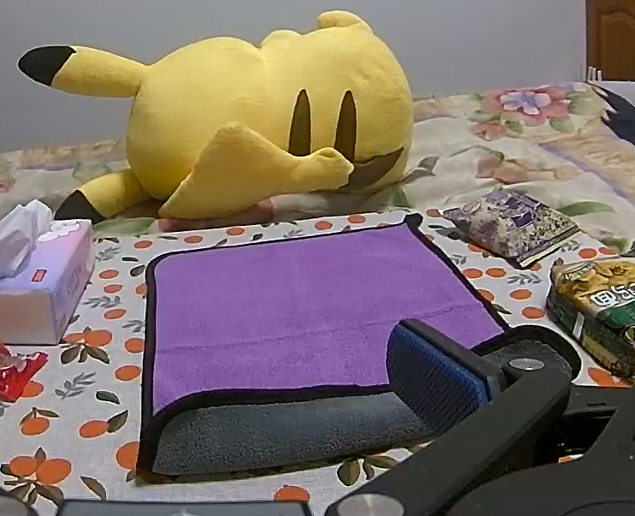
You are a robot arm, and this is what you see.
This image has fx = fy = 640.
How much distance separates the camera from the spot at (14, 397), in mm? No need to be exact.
430 millimeters
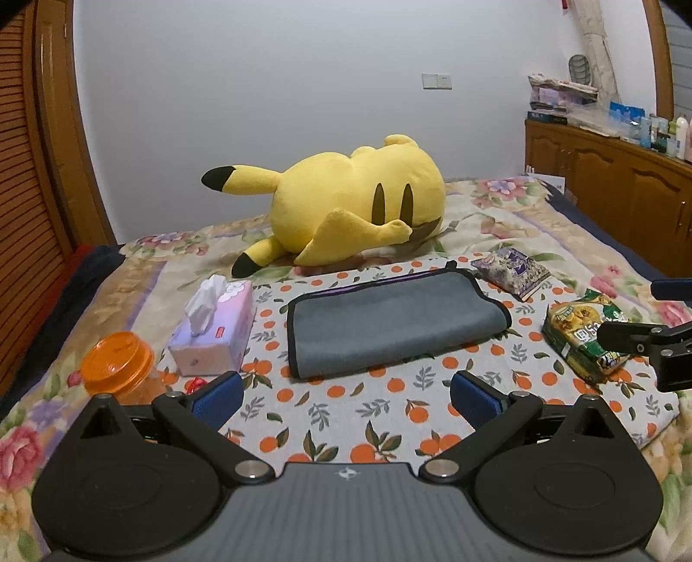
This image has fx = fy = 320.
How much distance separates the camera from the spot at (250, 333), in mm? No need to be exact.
466 millimeters
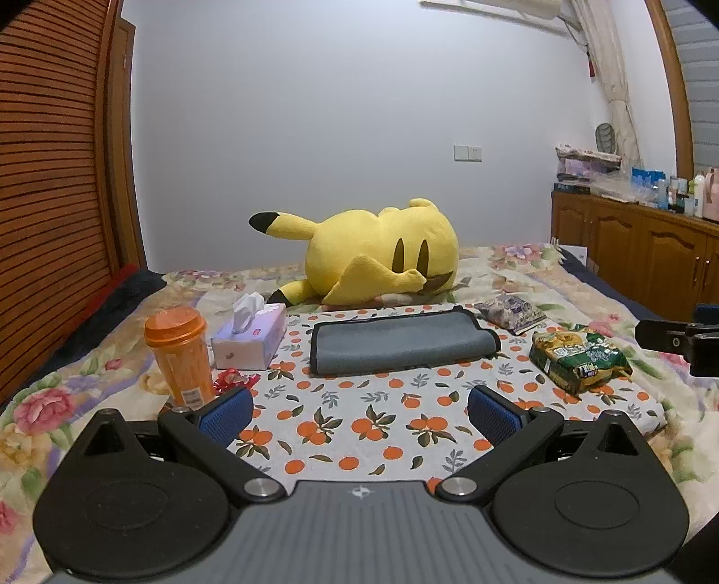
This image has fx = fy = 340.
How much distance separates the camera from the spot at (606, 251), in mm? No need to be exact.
1360 millimeters
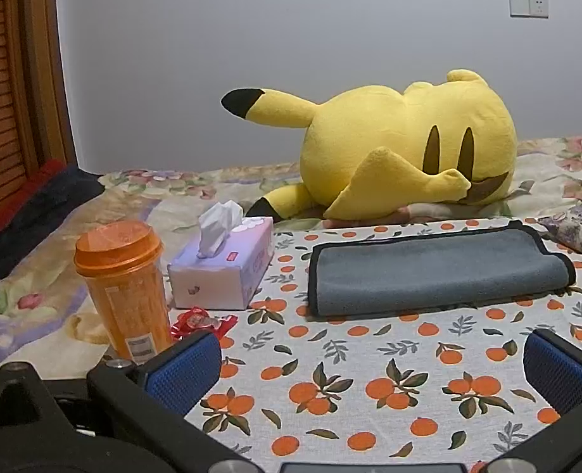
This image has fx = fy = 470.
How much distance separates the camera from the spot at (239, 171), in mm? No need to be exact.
1138 millimeters
